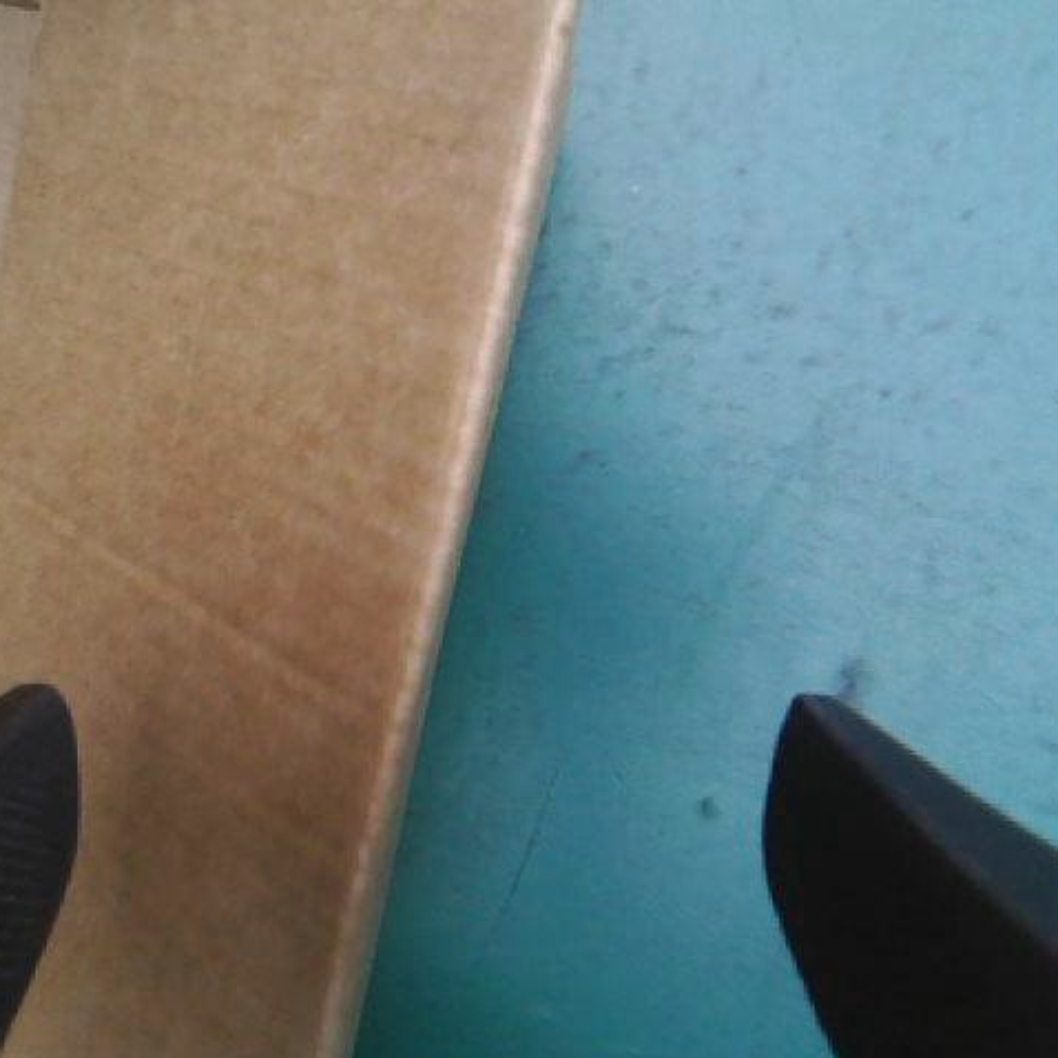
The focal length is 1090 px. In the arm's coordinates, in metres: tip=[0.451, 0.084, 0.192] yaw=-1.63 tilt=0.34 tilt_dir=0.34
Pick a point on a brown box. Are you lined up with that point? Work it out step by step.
Brown box: pixel (273, 220)
Spot straight below the gripper: (423, 767)
Gap right in the image ≈ -0.022 m
Gap up in the image ≈ 0.063 m
Image right, in the arm's axes = (cos(yaw), sin(yaw)) = (cos(-1.63), sin(-1.63)) = (-0.059, -0.998)
Image up, in the arm's axes = (-sin(yaw), cos(yaw)) = (0.998, -0.059)
Move = gap right * image right + gap up * image up = -0.022 * (-0.059, -0.998) + 0.063 * (0.998, -0.059) = (0.064, 0.018) m
New position = tip + move = (0.451, 0.084) + (0.064, 0.018) = (0.515, 0.102) m
Length of the move = sqrt(0.064^2 + 0.018^2) = 0.066 m
Lined up (within 0.02 m)? 0.066 >= 0.02, so no
